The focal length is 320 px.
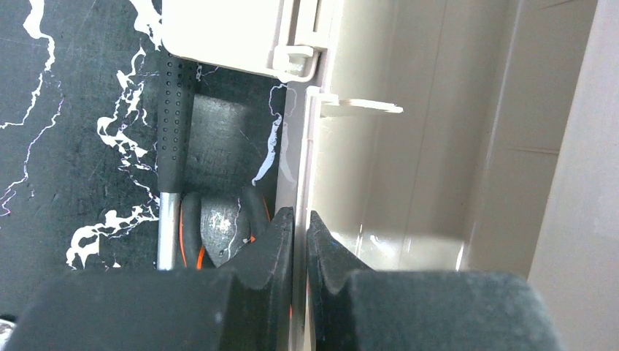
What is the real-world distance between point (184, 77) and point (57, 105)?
0.233 feet

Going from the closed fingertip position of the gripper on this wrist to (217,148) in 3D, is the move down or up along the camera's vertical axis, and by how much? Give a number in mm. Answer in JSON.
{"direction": "up", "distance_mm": 38}

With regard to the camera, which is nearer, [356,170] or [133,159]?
[133,159]

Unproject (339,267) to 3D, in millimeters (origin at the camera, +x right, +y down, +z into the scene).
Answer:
(9, 23, 81)

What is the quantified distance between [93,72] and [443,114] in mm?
235

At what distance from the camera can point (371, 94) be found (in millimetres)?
228

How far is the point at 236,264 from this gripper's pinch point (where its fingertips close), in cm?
6.8

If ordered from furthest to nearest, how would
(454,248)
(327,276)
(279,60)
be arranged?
1. (454,248)
2. (279,60)
3. (327,276)

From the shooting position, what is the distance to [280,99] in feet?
0.711

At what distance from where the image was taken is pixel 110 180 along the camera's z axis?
0.626 feet

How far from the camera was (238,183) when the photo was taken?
216 mm

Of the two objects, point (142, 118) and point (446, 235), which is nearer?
point (142, 118)

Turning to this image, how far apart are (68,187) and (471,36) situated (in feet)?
0.937

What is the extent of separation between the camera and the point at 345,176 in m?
0.234

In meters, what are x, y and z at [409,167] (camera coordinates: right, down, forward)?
(0.082, -0.009, 0.244)

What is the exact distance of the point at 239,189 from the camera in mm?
217

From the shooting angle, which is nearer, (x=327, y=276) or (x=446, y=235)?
(x=327, y=276)

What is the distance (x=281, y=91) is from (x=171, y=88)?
2.74 inches

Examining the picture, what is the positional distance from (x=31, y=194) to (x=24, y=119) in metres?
0.042

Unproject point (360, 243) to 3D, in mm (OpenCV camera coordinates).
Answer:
(45, 51, 246)

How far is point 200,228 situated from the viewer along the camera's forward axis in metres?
0.214

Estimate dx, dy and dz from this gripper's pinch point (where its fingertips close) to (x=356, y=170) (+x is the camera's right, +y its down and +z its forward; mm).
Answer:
(42, -24, 88)

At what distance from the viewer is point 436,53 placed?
0.233 m

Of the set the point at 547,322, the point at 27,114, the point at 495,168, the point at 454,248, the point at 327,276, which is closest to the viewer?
the point at 547,322

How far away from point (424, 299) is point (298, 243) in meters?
0.085

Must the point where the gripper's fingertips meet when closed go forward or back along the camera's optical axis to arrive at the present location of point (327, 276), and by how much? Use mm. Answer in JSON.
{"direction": "back", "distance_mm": 77}

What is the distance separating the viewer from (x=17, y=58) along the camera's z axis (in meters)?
0.166
